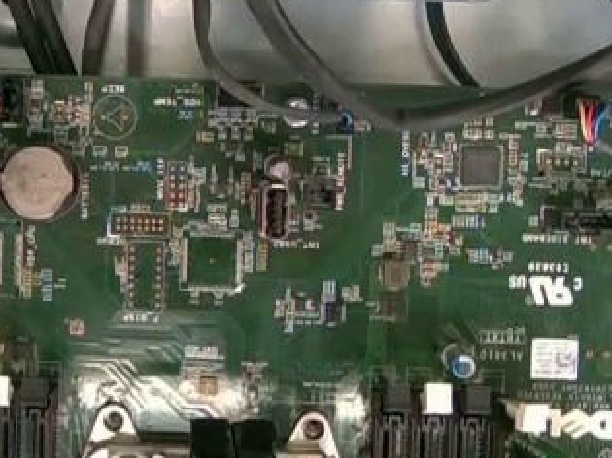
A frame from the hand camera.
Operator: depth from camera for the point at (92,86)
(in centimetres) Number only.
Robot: 20.7
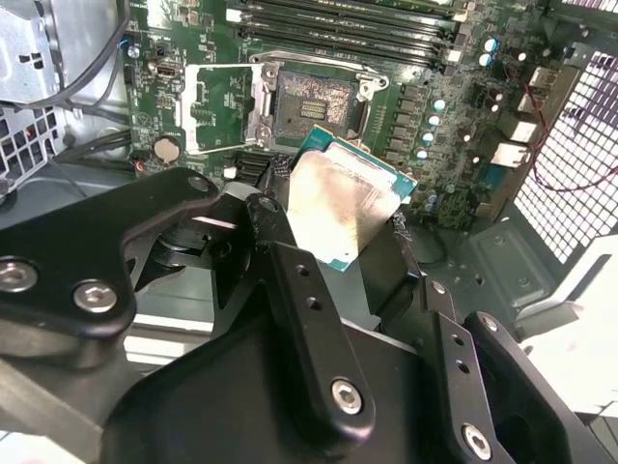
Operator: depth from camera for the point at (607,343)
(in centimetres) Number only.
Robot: 23.2
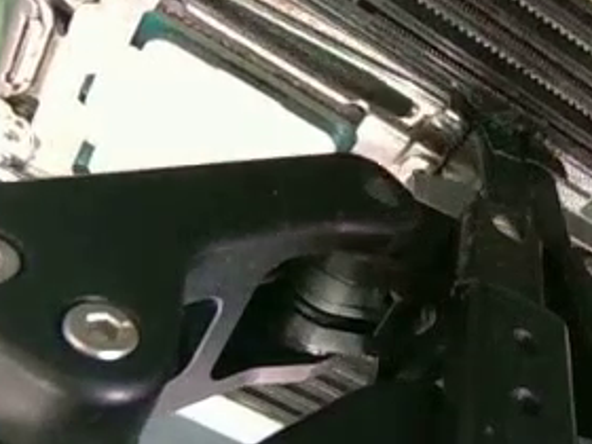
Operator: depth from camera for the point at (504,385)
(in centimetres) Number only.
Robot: 8.0
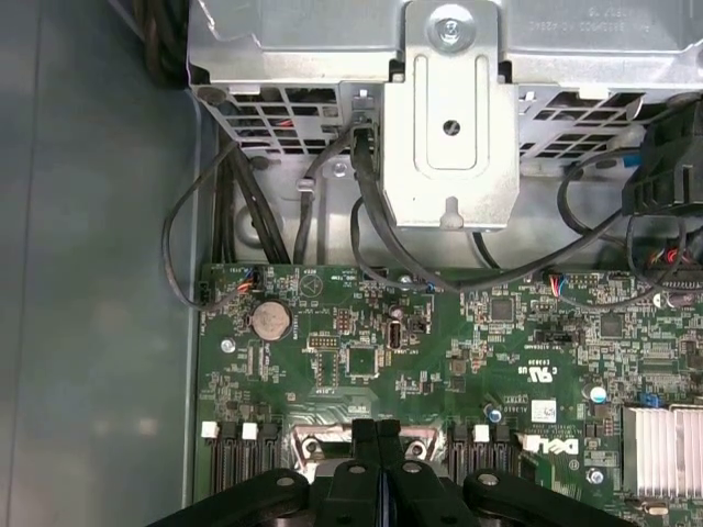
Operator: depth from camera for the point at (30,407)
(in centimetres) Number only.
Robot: 11.7
